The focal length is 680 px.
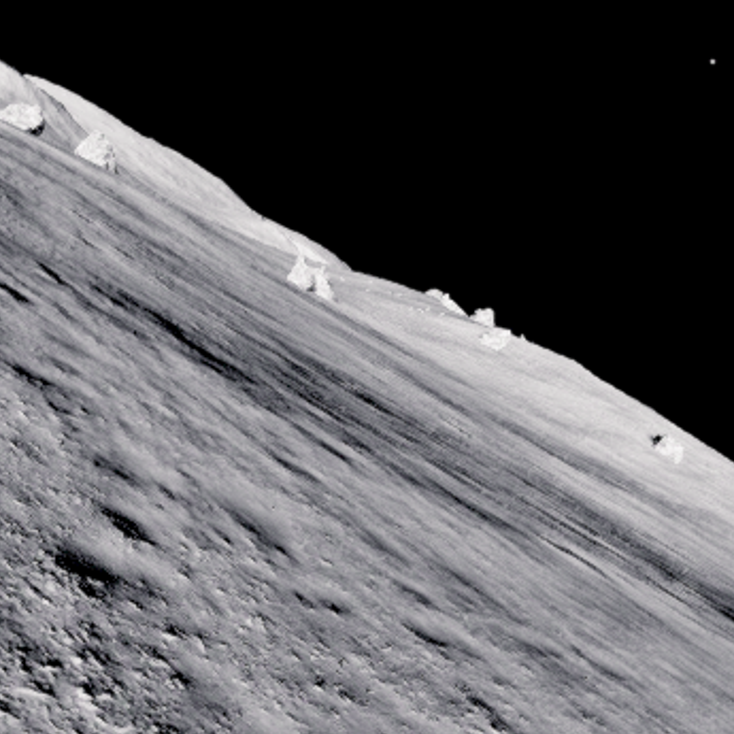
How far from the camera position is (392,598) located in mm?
8076

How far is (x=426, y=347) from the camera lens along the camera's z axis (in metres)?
75.4

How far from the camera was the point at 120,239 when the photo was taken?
30.0m

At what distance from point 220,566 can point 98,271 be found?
48.1 ft

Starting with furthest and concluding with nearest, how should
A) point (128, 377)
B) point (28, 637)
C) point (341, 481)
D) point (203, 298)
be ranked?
1. point (203, 298)
2. point (341, 481)
3. point (128, 377)
4. point (28, 637)

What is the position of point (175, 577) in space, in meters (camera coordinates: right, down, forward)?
(-1.68, 1.85, 5.73)

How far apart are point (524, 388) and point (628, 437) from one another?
1246 cm

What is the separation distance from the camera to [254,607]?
6017 millimetres

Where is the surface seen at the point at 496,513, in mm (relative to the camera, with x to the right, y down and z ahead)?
(3206, 3747, 17216)

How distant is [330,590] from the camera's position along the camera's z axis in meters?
7.31

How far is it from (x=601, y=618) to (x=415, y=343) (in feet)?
205

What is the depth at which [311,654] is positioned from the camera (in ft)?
19.1

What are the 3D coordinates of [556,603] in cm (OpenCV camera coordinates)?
(332, 423, 1213)

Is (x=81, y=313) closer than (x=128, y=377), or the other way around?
(x=128, y=377)

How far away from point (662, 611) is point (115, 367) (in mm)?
14249

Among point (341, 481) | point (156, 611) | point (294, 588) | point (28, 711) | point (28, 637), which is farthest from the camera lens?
point (341, 481)

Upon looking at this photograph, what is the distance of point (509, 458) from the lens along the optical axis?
3246 centimetres

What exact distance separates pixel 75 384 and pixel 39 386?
0.82 meters

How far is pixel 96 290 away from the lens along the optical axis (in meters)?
16.0

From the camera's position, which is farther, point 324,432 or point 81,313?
point 324,432

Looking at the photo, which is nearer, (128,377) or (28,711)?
(28,711)

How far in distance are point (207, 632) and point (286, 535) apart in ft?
9.50

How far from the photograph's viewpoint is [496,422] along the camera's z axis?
47088 millimetres
